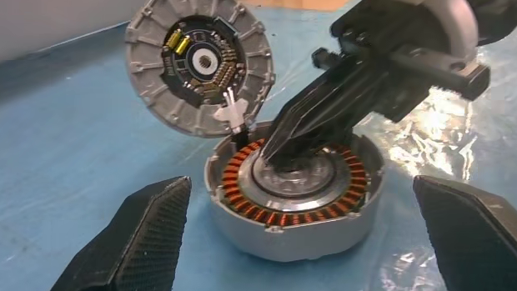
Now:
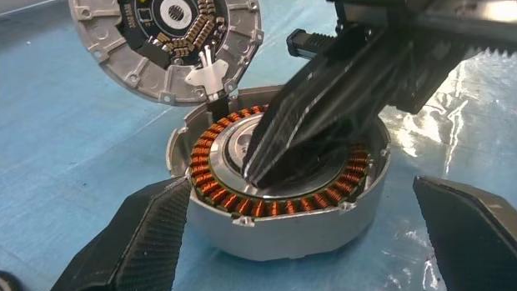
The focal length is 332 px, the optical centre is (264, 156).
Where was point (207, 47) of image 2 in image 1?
[229, 88]
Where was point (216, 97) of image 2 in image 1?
[239, 129]
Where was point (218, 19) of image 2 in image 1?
[238, 65]
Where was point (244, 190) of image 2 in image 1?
[269, 204]
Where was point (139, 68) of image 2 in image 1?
[178, 109]
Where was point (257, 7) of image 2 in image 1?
[269, 54]
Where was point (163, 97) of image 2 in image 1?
[197, 131]
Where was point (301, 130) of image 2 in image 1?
moved
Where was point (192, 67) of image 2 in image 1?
[219, 106]
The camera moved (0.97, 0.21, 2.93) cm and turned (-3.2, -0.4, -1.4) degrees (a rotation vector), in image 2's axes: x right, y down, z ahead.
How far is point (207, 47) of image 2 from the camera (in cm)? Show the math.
Match in image 1: (229, 88)
Lens distortion: small
Without the rotation = (229, 88) rotated by (3.2, 0.4, 1.4) degrees = (233, 68)
Shift in x = 233 - 207 = 26 px
Pixels from centre = 233 - 264 = -31 px
Depth = (focal length × move right - pixels from centre × move ahead) / shift = (332 × 0.97 - (-31) × 2.93) / 26 = (322.04 - (-90.83)) / 26 = 412.87 / 26 = 15.9 cm
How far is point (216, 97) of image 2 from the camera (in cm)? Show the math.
Match in image 1: (239, 129)
Lens distortion: small
Without the rotation = (239, 129) rotated by (3.2, 0.4, 1.4) degrees = (242, 110)
Shift in x = 242 - 216 = 26 px
Pixels from centre = 242 - 264 = -22 px
Depth = (focal length × move right - pixels from centre × move ahead) / shift = (332 × 0.97 - (-22) × 2.93) / 26 = (322.04 - (-64.46)) / 26 = 386.5 / 26 = 14.9 cm
